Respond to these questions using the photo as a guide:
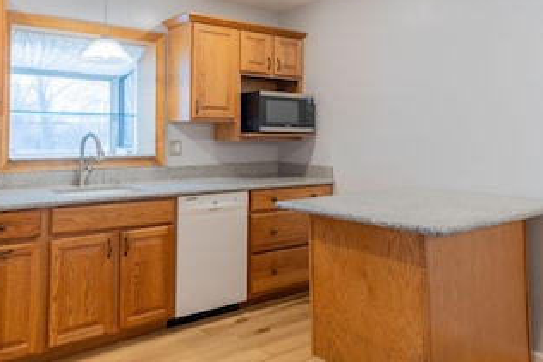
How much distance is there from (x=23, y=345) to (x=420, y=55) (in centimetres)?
304

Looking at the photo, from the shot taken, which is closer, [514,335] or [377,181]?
[514,335]

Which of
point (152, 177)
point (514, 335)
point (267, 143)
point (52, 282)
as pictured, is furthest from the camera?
point (267, 143)

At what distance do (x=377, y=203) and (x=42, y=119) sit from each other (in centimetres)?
213

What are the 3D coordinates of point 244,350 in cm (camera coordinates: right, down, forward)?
(-19, 96, 281)

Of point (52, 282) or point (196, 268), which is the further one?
point (196, 268)

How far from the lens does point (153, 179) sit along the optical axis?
3.38m

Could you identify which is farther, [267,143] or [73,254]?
[267,143]

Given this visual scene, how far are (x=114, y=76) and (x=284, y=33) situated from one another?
4.85ft

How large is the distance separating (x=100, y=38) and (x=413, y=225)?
2.22 metres

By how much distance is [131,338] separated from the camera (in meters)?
2.82

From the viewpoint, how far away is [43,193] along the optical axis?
2.59 metres

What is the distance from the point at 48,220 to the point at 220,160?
1.78 meters

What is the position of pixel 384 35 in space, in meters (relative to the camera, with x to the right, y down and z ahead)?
(0.78, -1.08, 3.52)

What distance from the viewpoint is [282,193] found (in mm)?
3562

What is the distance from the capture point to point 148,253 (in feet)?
9.20

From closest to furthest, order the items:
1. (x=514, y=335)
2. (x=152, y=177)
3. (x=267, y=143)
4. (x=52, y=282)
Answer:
(x=52, y=282) → (x=514, y=335) → (x=152, y=177) → (x=267, y=143)

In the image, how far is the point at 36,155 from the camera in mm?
2807

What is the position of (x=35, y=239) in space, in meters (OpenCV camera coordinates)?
(-1.24, 0.31, 2.26)

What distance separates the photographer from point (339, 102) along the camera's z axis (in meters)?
3.85

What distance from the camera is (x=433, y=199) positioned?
283 cm

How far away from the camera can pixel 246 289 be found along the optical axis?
3380 millimetres

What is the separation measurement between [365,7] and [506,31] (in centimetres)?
100
